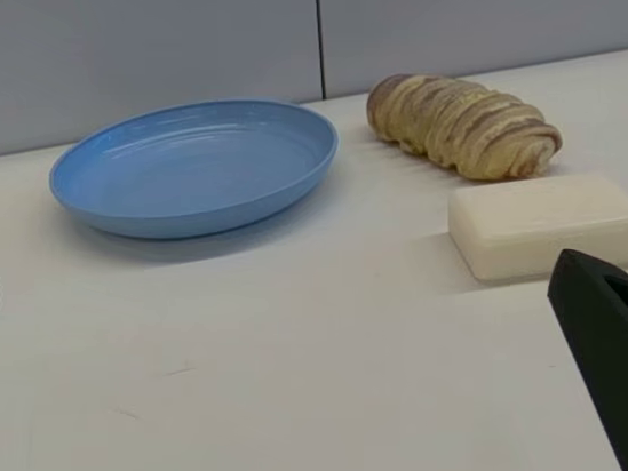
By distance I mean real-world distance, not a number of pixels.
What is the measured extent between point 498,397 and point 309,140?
0.920 feet

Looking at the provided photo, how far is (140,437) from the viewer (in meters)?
0.309

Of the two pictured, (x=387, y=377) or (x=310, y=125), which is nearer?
(x=387, y=377)

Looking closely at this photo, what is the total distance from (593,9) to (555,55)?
0.046 m

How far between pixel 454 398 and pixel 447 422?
0.015 meters

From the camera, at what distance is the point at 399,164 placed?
0.530 meters

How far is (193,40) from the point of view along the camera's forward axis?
2.042ft

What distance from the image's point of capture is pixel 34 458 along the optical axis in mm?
301

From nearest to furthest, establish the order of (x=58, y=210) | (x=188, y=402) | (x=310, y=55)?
1. (x=188, y=402)
2. (x=58, y=210)
3. (x=310, y=55)

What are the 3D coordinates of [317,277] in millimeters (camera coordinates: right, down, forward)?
(1, 24, 411)

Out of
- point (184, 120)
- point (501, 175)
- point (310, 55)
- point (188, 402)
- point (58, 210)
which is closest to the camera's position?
point (188, 402)

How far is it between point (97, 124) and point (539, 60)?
0.392m

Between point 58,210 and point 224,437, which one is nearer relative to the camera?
point 224,437

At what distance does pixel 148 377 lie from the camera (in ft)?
1.128

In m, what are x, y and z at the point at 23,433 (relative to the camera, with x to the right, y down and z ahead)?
(-0.131, 0.090, 0.315)

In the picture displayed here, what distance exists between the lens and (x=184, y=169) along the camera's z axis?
0.548 metres

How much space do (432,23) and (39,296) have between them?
413 mm

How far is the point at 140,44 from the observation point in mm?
615

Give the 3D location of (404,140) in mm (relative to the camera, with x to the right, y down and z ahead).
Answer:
(62, -66, 540)

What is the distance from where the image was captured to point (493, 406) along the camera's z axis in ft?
1.019

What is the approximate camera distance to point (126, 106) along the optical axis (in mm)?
636

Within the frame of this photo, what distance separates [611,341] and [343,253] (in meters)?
0.324

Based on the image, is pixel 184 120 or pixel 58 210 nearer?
pixel 58 210
